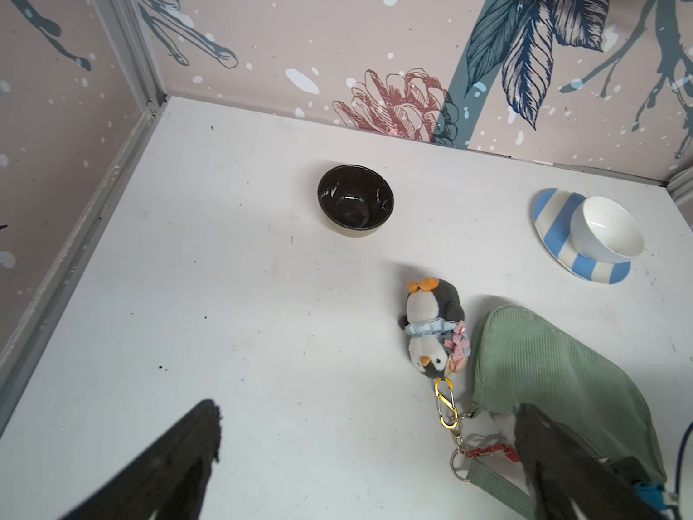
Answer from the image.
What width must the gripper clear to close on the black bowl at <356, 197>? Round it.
11 cm.
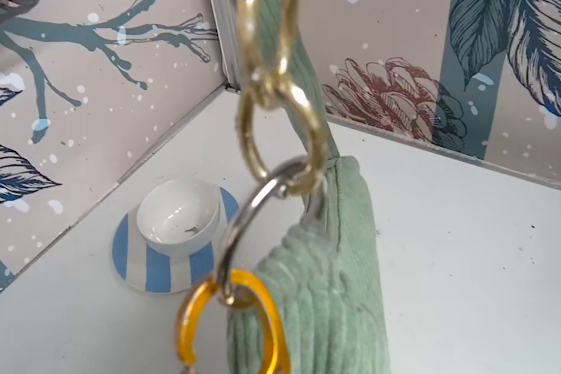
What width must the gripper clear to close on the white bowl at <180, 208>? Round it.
12 cm.
